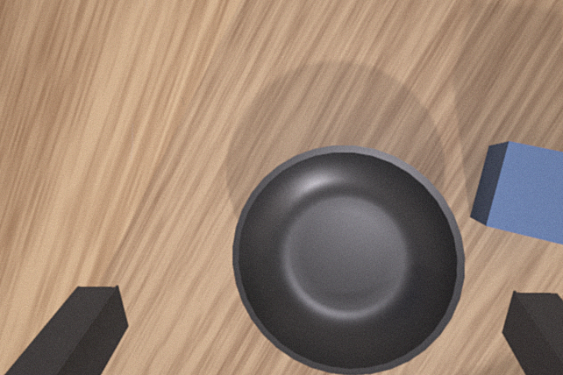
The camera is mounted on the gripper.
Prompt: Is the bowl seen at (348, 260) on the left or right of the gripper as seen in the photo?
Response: right

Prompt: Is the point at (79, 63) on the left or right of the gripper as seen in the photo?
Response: left

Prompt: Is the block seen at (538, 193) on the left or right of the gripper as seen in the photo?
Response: right

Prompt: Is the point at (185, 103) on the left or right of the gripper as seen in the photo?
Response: left

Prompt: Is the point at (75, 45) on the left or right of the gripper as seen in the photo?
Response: left

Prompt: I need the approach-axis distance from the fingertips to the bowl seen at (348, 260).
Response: ~66 millimeters

